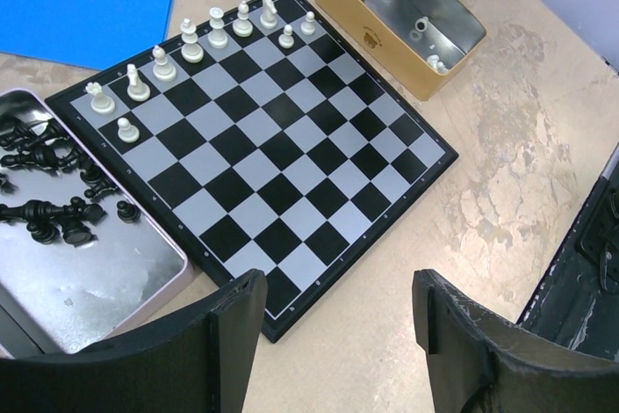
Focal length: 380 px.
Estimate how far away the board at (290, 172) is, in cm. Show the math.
Actual size ≈ 28.1 cm
Edge pixels: (165, 42), (366, 250)
Size in pixels = √((366 - 165)² + (250 - 42)²) = 289 px
Depth = focal length · actual size / size in pixels = 380 · 28.1 / 289 = 36.9 cm
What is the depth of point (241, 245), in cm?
32.7
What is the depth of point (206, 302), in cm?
10.5
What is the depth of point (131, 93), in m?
0.332
